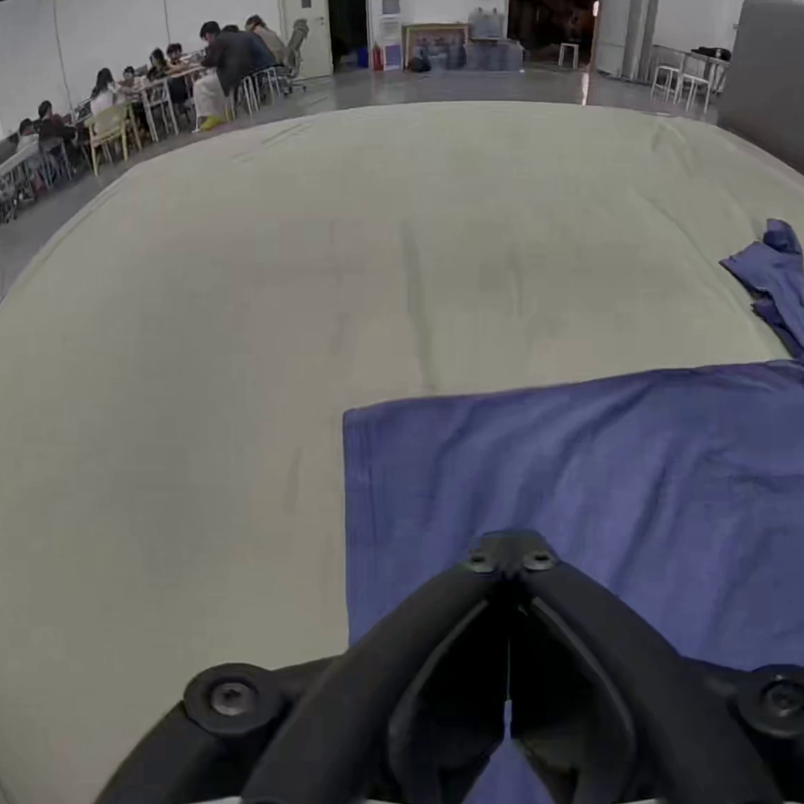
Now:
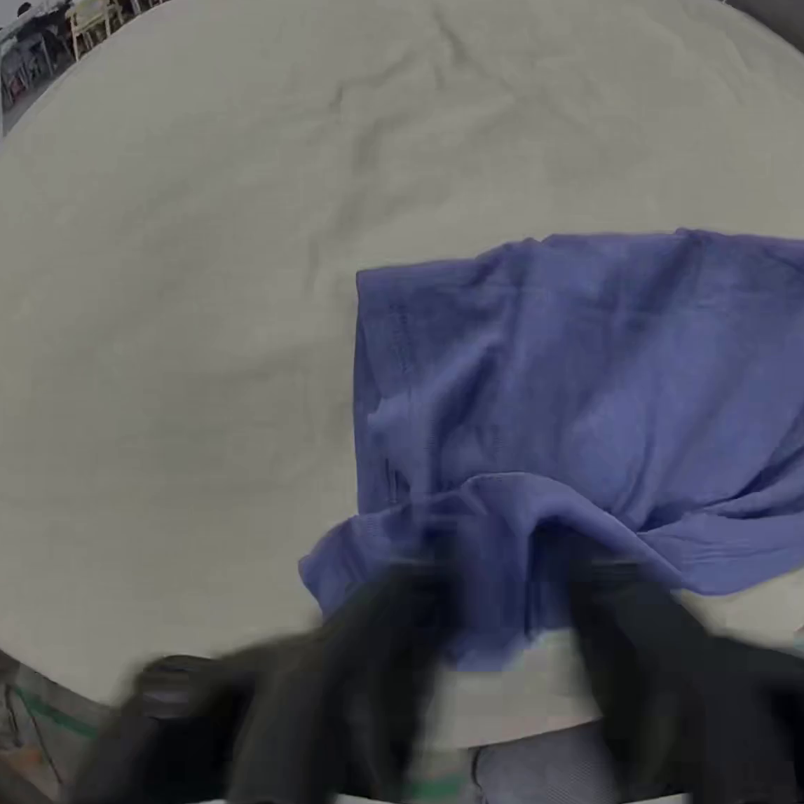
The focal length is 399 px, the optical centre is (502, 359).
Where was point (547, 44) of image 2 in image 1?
[539, 316]
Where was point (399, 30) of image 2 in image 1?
[362, 303]
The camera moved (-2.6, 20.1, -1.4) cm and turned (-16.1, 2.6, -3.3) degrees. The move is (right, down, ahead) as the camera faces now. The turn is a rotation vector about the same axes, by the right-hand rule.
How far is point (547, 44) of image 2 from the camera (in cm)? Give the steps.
Same point in image 1: (539, 316)
Lens distortion: too large to triangulate
Estimated depth ≈ 33.3 cm
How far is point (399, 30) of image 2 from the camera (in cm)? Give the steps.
Same point in image 1: (362, 303)
Lens distortion: too large to triangulate
Estimated depth ≈ 32.3 cm
